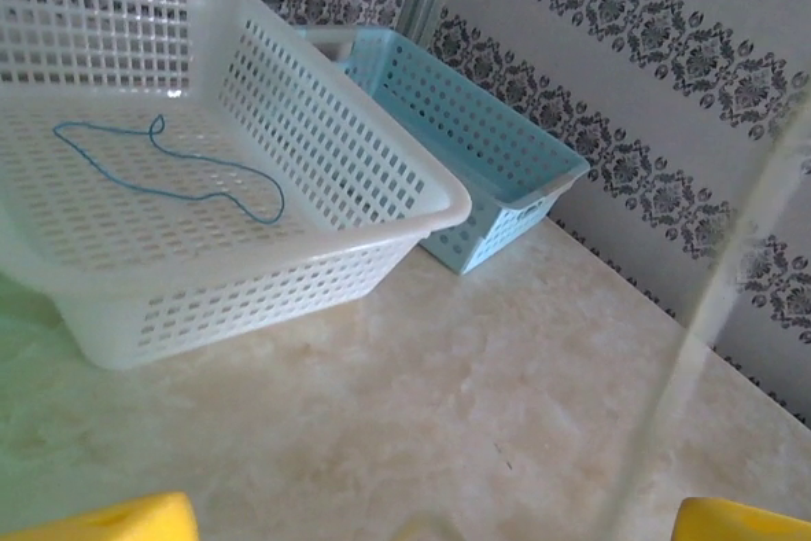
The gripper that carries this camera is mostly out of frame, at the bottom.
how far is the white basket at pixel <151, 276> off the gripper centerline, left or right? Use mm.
Left 112 mm
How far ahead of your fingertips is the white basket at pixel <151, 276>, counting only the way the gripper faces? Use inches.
5.1 in
